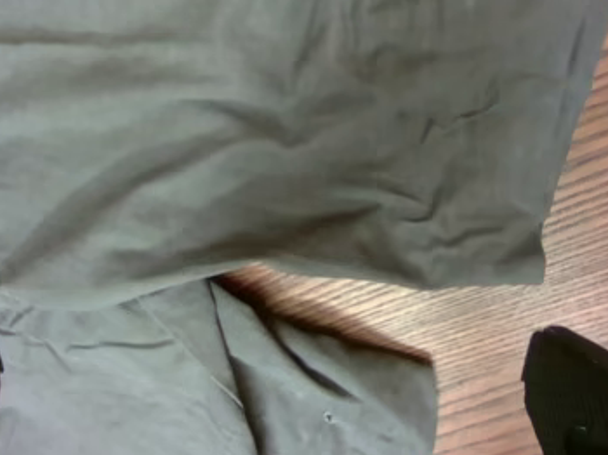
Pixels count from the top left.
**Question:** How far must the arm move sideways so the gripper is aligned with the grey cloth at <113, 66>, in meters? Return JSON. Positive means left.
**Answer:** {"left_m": 0.066}

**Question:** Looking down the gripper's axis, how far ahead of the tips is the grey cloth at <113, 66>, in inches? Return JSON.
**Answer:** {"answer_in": 6.7}

